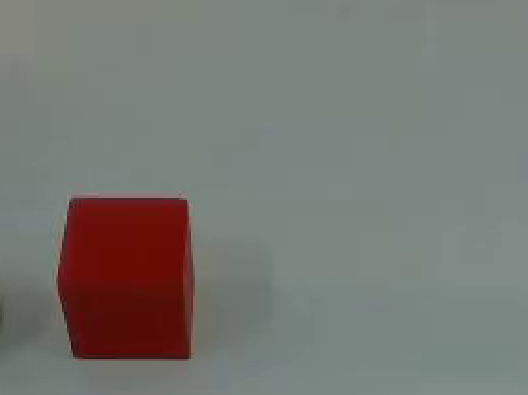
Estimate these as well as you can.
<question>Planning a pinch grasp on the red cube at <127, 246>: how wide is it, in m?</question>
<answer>0.050 metres</answer>
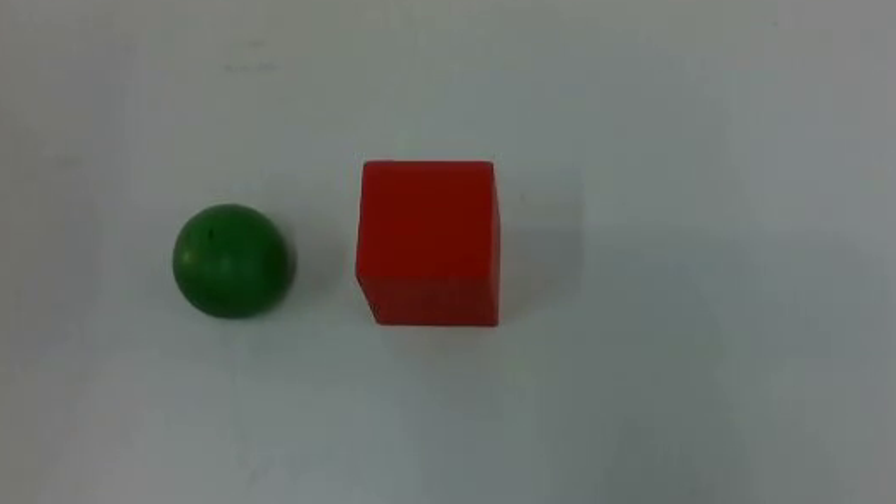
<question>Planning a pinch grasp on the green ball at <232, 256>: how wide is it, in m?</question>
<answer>0.043 metres</answer>
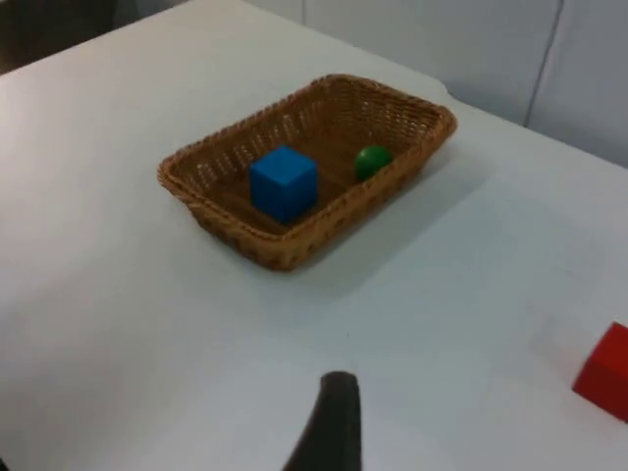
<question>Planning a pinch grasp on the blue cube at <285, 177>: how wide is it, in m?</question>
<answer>0.079 metres</answer>
